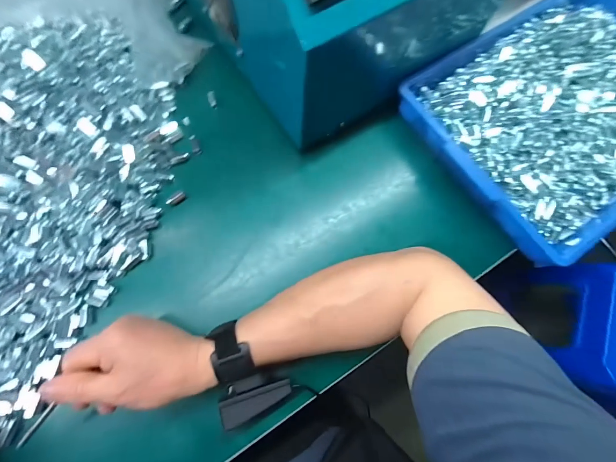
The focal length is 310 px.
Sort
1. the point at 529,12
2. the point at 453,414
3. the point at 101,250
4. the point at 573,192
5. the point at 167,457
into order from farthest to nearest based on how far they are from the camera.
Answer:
the point at 529,12, the point at 573,192, the point at 101,250, the point at 167,457, the point at 453,414

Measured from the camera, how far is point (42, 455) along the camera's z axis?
0.305 meters

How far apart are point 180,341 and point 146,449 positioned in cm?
13.5

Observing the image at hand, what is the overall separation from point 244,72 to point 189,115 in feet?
0.306

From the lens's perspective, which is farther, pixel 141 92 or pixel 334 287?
pixel 141 92

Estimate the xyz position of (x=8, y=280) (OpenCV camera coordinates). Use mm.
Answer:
(-301, 49, 310)

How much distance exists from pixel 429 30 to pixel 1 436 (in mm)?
682

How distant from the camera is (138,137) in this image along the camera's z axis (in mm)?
375

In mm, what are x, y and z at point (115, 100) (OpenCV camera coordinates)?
(-227, -154, 364)

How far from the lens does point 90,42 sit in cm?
39.6

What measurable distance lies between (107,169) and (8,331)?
188 mm

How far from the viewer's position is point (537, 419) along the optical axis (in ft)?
0.548

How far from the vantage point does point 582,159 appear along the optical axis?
0.390 meters

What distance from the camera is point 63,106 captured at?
0.334 m

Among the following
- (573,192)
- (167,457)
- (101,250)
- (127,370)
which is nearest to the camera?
(127,370)

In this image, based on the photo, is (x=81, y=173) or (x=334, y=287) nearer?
(x=334, y=287)

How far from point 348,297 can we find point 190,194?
232 mm

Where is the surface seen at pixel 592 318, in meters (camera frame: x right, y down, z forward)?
(0.653, 0.202, 0.706)

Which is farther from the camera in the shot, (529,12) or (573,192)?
(529,12)

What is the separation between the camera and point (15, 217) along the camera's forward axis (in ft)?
1.064

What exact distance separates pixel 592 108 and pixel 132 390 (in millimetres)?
620

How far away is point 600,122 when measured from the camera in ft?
1.325

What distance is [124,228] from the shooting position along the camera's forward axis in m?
0.345
